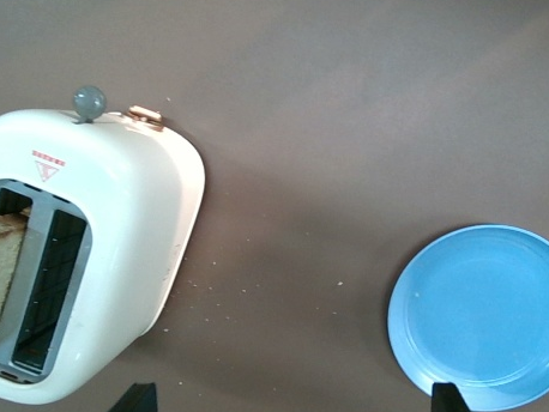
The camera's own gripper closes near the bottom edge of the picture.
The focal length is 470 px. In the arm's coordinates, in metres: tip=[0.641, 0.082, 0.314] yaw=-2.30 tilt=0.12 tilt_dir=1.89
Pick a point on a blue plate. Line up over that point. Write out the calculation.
Blue plate: at (488, 314)
Where the gripper would land: (334, 217)
Error right in the image ≈ 0.161 m
Error up in the image ≈ -0.103 m
Image right, in the arm's axes = (cos(yaw), sin(yaw)) = (cos(-2.30), sin(-2.30)) = (-0.666, -0.746)
Image up, in the arm's axes = (-sin(yaw), cos(yaw)) = (0.746, -0.666)
Move = error right * image right + error up * image up = 0.161 * (-0.666, -0.746) + (-0.103) * (0.746, -0.666) = (-0.184, -0.052) m
Target = tip + move = (0.641, 0.082) + (-0.184, -0.052) = (0.457, 0.030) m
Length of the move = sqrt((-0.184)^2 + (-0.052)^2) = 0.191 m
Lined up already (within 0.02 m)? 0.191 >= 0.02, so no
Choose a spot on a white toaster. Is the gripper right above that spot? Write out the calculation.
White toaster: at (130, 200)
Where the gripper would land: (334, 217)
Error right in the image ≈ -0.139 m
Error up in the image ≈ 0.043 m
Image right, in the arm's axes = (cos(yaw), sin(yaw)) = (cos(-2.30), sin(-2.30)) = (-0.666, -0.746)
Image up, in the arm's axes = (-sin(yaw), cos(yaw)) = (0.746, -0.666)
Move = error right * image right + error up * image up = -0.139 * (-0.666, -0.746) + 0.043 * (0.746, -0.666) = (0.125, 0.075) m
Target = tip + move = (0.641, 0.082) + (0.125, 0.075) = (0.766, 0.157) m
Length of the move = sqrt(0.125^2 + 0.075^2) = 0.146 m
Lined up (within 0.02 m)? 0.146 >= 0.02, so no
